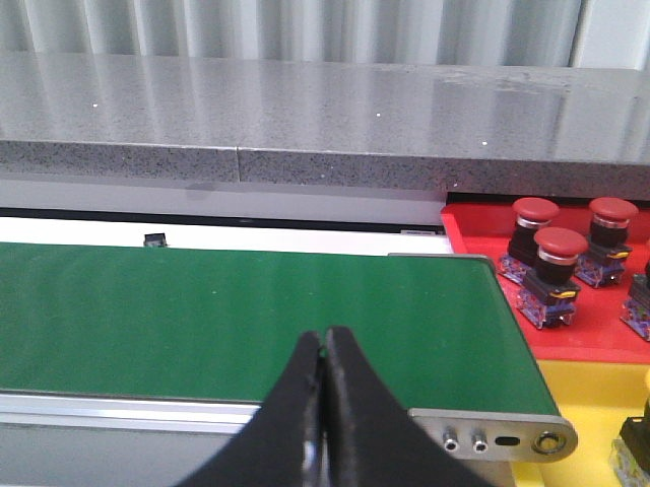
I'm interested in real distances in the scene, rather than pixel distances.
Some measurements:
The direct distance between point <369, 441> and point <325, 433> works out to 26 millimetres.
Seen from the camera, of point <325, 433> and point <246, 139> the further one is point <246, 139>.
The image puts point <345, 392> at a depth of 85 millimetres.
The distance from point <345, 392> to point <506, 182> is 469 millimetres.
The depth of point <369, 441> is 70 millimetres.
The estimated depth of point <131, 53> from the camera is 1009 millimetres.
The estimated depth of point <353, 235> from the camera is 555 millimetres.
